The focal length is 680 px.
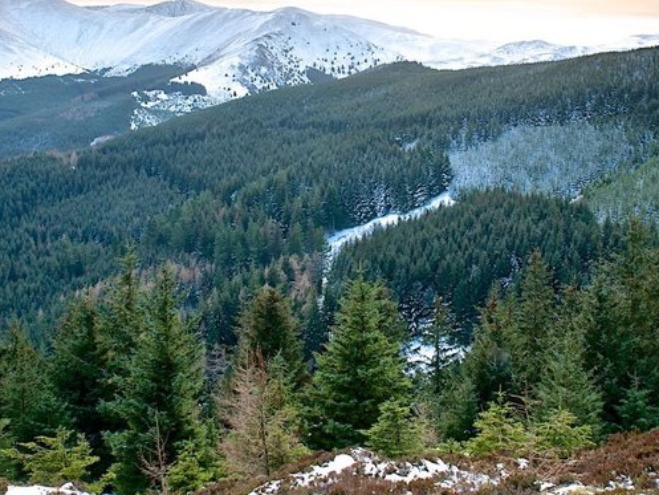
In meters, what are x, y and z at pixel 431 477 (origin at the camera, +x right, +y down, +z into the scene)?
(2.21, 4.99, 14.84)

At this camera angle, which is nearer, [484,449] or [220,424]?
[484,449]

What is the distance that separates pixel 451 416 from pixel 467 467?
17.4 m

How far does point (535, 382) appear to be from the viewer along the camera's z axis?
32.9m

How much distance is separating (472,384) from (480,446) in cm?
1289

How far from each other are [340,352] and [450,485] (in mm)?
10960

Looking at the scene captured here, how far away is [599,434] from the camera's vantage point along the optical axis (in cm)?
2434

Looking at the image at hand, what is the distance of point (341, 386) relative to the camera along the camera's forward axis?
25.0 metres

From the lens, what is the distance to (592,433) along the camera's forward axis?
23.3m

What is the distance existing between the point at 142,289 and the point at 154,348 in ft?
22.9

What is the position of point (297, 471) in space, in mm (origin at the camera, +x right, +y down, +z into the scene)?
(-760, 5322, 16186)

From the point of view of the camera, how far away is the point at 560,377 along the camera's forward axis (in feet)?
84.4

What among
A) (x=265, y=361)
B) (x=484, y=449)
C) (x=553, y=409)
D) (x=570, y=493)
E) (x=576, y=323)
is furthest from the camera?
(x=265, y=361)

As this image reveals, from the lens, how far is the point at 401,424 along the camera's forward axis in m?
21.1

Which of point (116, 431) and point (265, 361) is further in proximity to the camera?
point (265, 361)

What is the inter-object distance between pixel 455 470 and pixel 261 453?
284 inches

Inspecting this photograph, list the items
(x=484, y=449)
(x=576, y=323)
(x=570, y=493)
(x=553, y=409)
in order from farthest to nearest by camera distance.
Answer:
(x=576, y=323) → (x=553, y=409) → (x=484, y=449) → (x=570, y=493)

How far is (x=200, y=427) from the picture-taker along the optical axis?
80.3 ft

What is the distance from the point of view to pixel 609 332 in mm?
27684

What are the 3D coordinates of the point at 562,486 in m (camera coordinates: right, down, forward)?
(4.37, 4.47, 12.81)

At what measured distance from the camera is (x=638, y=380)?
26.0 m

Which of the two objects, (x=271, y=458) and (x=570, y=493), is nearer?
(x=570, y=493)

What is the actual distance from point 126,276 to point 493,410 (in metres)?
17.3
